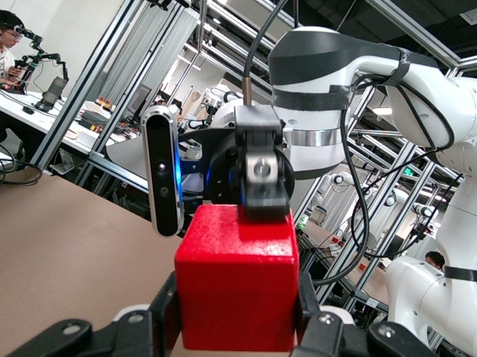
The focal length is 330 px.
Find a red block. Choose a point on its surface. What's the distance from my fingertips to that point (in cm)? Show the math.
Where the fingertips would meet: pixel (239, 289), depth ≈ 16.4 cm
Red block: pixel (235, 265), depth ≈ 12.3 cm
Ahead = object depth - fingertip depth = 12.3 - 16.4 = -4.1 cm
Right of the fingertips ≈ 0.1 cm
Down from the fingertips ≈ -2.5 cm
Total distance = √(ahead² + right² + down²) = √((-4.1)² + 0.1² + (-2.5)²) = 4.8 cm
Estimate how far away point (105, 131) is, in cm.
168.0
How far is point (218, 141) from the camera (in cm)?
23.2
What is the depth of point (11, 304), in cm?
54.1
